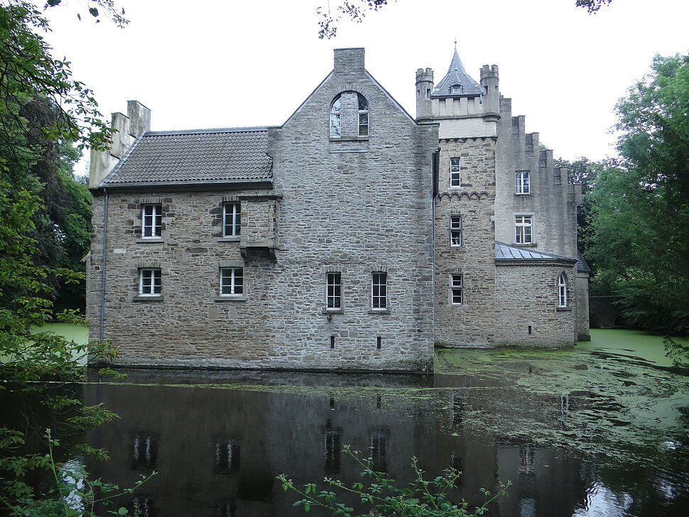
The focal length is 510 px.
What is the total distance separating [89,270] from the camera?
1858 centimetres

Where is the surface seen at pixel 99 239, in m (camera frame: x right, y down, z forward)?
(-8.90, -0.68, 18.58)

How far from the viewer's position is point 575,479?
7352 mm

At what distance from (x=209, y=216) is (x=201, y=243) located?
100 cm

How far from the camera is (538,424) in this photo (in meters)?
10.4

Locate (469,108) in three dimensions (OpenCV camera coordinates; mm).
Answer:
(5876, -7081, 24078)

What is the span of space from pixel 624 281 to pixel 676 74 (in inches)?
472

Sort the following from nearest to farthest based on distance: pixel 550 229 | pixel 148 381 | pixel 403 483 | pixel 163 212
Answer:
pixel 403 483 → pixel 148 381 → pixel 163 212 → pixel 550 229

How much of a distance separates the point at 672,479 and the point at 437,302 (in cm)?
1592

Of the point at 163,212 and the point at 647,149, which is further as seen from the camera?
the point at 163,212

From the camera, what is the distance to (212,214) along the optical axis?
1819cm

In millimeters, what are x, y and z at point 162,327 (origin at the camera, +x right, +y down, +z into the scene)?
(-6420, 2440, 18000)

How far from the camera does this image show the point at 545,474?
7.57 metres

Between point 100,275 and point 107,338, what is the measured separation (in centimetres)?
227

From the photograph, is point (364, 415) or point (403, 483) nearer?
point (403, 483)

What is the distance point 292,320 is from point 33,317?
1240 centimetres

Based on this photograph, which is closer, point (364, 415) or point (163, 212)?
point (364, 415)

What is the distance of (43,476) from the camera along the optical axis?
7410mm

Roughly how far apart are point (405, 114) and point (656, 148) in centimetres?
791

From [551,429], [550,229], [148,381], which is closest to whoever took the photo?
[551,429]

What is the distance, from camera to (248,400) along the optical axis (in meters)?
12.6

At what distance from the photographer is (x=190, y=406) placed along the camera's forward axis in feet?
39.1

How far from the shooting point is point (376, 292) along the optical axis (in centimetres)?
1731
